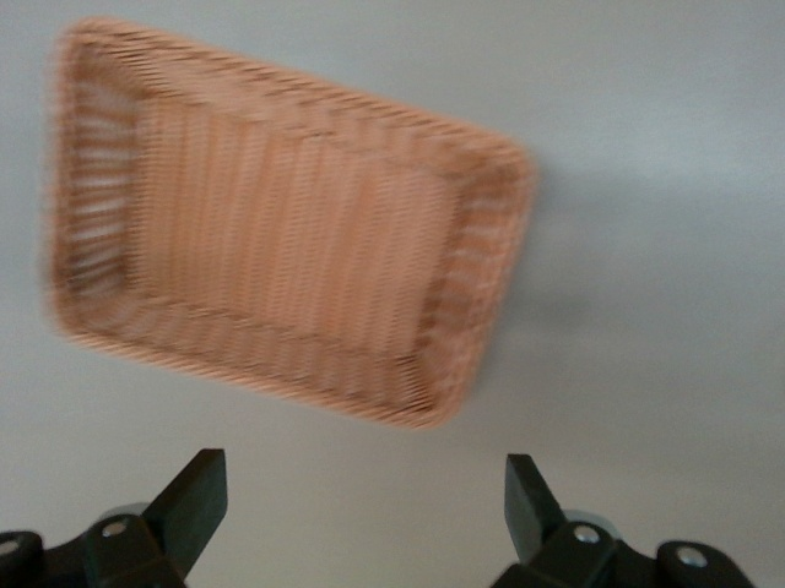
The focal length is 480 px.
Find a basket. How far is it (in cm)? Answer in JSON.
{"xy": [111, 306], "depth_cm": 40.6}
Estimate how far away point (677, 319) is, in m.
0.444
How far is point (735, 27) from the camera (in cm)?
37.4
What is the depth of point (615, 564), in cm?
9.8
